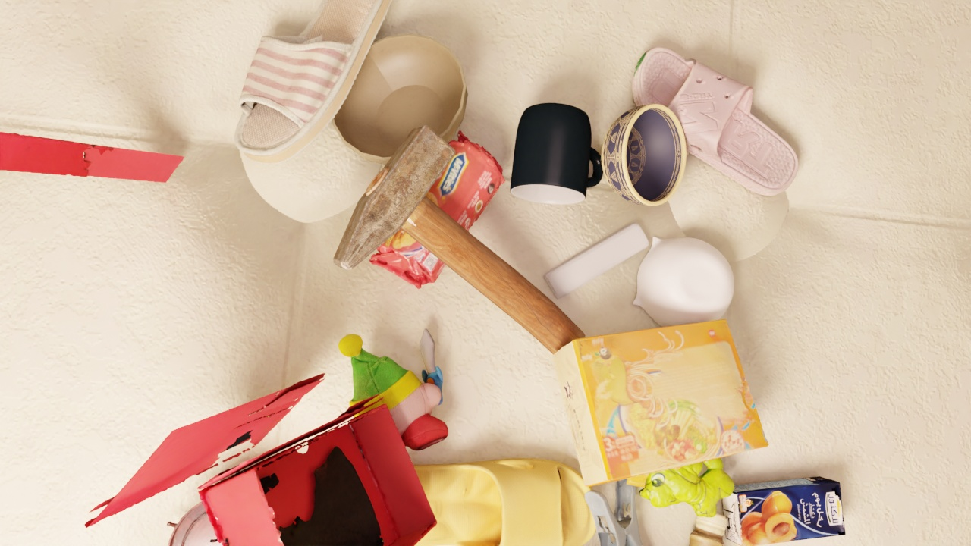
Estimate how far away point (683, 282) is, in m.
0.781
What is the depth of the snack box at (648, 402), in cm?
74.8
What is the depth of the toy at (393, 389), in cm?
72.8
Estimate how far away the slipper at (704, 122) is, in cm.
82.5
